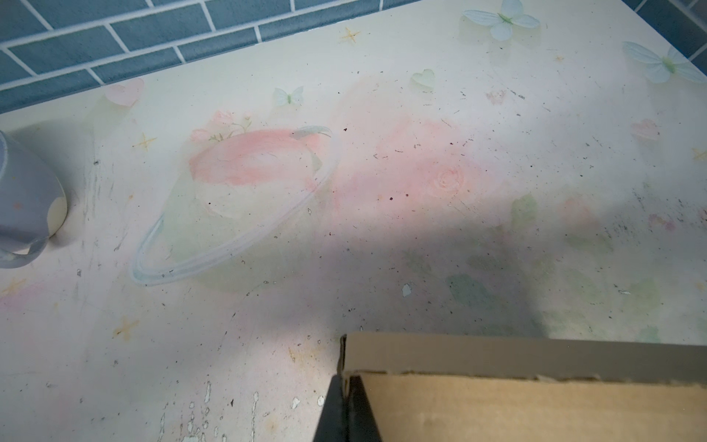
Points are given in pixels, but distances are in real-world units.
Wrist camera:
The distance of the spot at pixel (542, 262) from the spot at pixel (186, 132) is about 18 inches.
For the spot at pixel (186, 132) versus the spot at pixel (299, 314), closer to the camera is the spot at pixel (299, 314).
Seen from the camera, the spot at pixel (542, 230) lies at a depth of 11 inches.
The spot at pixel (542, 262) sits 11 inches from the camera.
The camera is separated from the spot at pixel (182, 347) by 10 inches.
